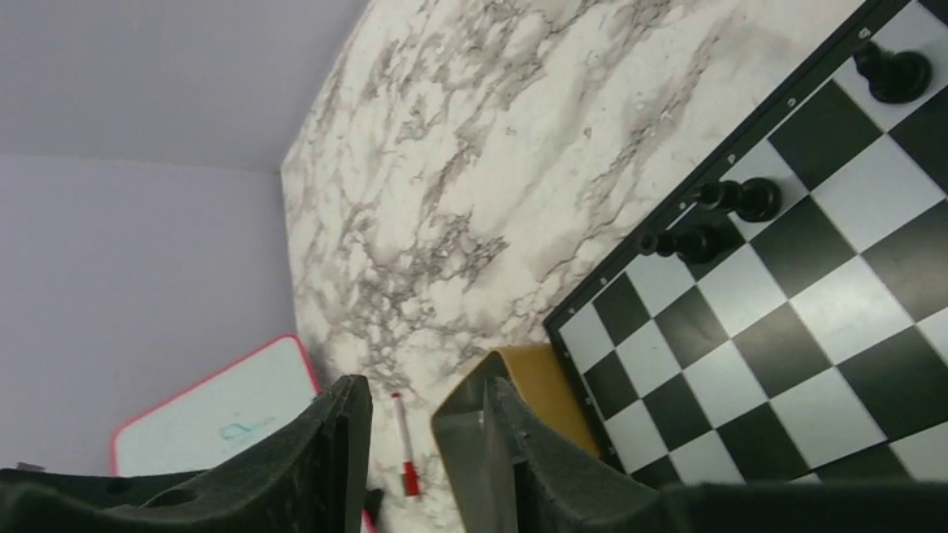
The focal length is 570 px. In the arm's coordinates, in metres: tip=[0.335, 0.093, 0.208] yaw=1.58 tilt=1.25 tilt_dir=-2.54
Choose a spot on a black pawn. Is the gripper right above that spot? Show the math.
Black pawn: pixel (895, 72)
Where the gripper would land: (788, 363)
Gap right in the picture ≈ 0.047 m
Gap up in the picture ≈ 0.103 m
Picture right, in the arm's axes = (cos(yaw), sin(yaw)) = (cos(1.58), sin(1.58)) = (-0.009, 1.000)
Picture up, in the arm's axes = (-sin(yaw), cos(yaw)) = (-1.000, -0.009)
Move = gap right × picture right + gap up × picture up = 0.047 × (-0.009, 1.000) + 0.103 × (-1.000, -0.009) = (-0.103, 0.046) m
New position = tip + move = (0.335, 0.093) + (-0.103, 0.046) = (0.232, 0.139) m
Length of the move = √((-0.103)² + 0.046²) = 0.113 m
Lined up (within 0.02 m)? 0.113 ≥ 0.02, so no
